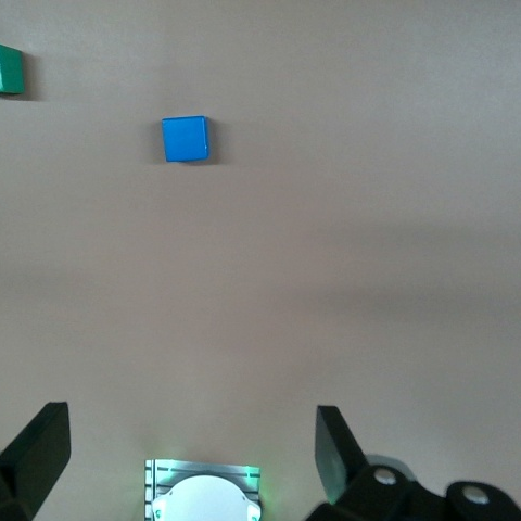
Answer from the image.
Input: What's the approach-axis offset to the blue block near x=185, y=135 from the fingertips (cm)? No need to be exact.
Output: 35 cm or so.
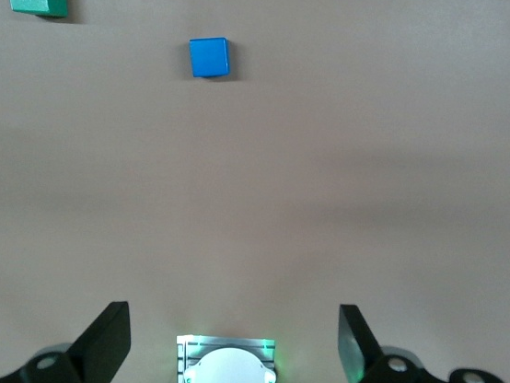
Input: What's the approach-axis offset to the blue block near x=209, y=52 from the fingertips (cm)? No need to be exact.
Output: 35 cm or so.
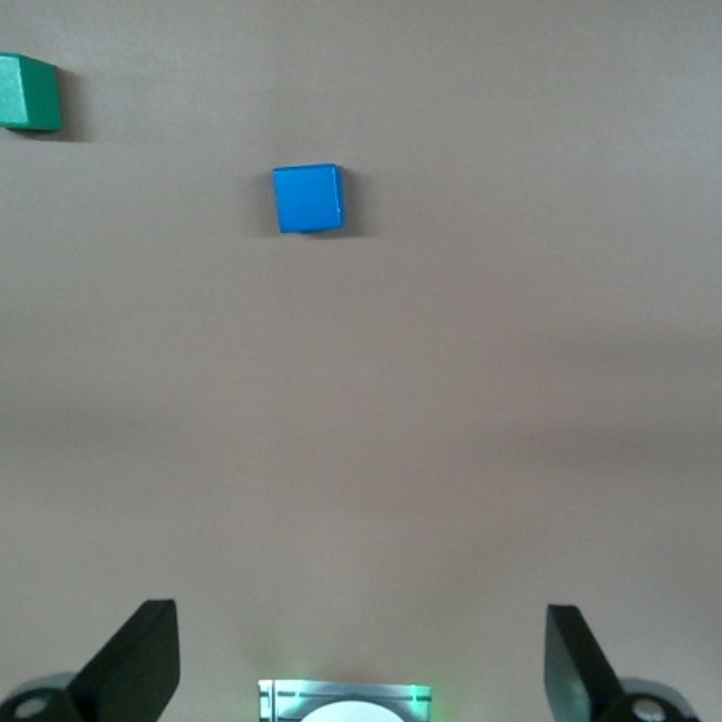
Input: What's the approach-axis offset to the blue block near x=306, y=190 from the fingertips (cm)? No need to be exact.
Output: 35 cm or so.
